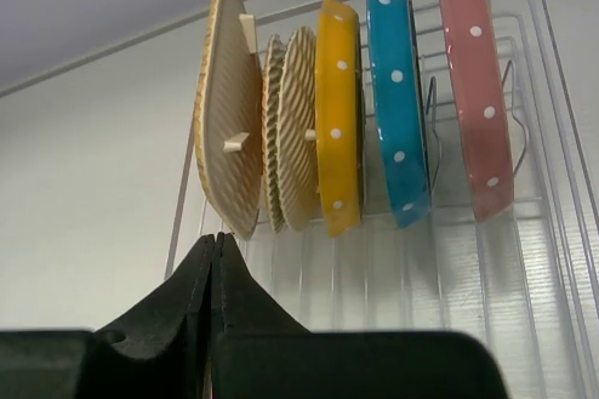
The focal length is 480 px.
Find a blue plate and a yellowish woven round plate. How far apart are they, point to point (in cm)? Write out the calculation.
Blue plate: pixel (399, 114), depth ≈ 28.0 cm
Yellowish woven round plate: pixel (297, 160), depth ≈ 33.1 cm
Offset across the image ≈ 5.8 cm
Depth offset = 33.1 − 28.0 = 5.1 cm
Distance = √(offset across the image² + depth offset²) = √(5.8² + 5.1²) = 7.7 cm
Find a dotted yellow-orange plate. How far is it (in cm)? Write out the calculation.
Position in the image: (337, 51)
Opposite edges: (340, 3), (340, 233)
Apparent size = 233 − 3 = 230 px
Real size ≈ 15.9 cm
Depth = focal length × real size / apparent size = 480 × 15.9 / 230 = 33.2 cm
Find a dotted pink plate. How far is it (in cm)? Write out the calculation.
Position in the image: (475, 74)
Opposite edges: (454, 89), (500, 82)
Apparent size = √((500 − 454)² + (89 − 82)²) = 47 px
Real size ≈ 2.3 cm
Depth = focal length × real size / apparent size = 480 × 2.3 / 47 = 23.5 cm
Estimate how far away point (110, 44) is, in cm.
80.6
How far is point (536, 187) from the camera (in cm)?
38.5
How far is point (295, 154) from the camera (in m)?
0.329
